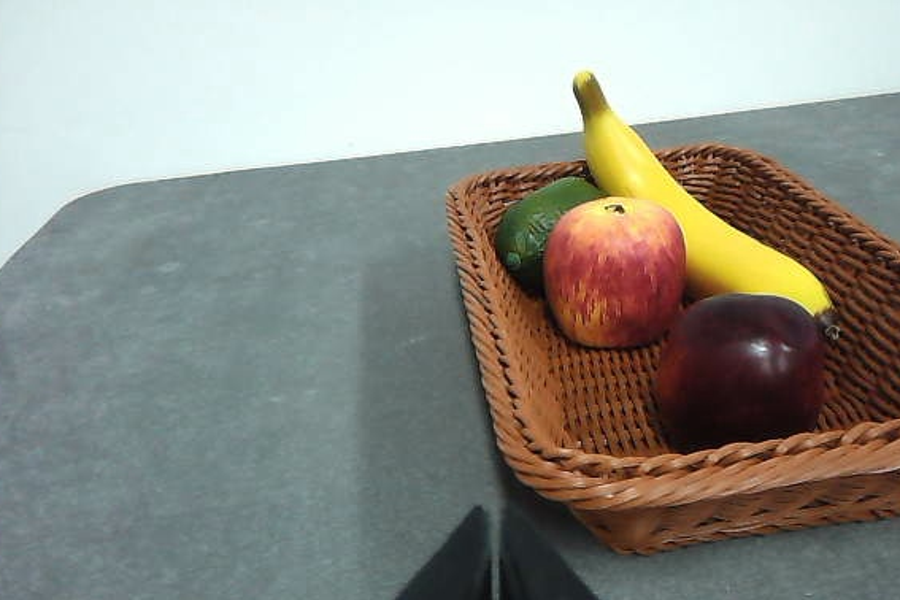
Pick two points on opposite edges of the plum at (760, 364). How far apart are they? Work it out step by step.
Real size: about 6.3 cm
Opposite edges: (655, 380), (826, 355)
Size in pixels = sqrt((826 - 655)^2 + (380 - 355)^2) = 173 px
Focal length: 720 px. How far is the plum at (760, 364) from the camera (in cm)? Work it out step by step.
Depth = focal length * real size / size in pixels = 720 * 6.3 / 173 = 26.2 cm
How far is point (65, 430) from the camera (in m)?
0.354
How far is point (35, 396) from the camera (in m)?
0.383
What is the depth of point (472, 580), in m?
0.095
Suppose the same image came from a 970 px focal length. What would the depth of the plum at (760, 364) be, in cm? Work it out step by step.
Depth = focal length * real size / size in pixels = 970 * 6.3 / 173 = 35.3 cm
